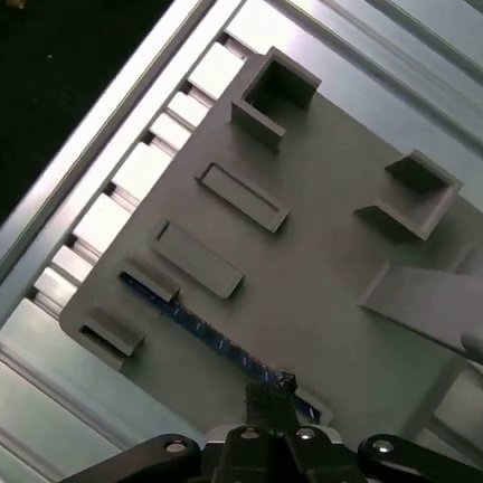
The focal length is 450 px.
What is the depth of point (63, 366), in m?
0.27
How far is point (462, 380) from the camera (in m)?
0.28
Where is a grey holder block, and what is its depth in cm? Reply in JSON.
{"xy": [416, 191], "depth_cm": 26.6}
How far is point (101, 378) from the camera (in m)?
0.27
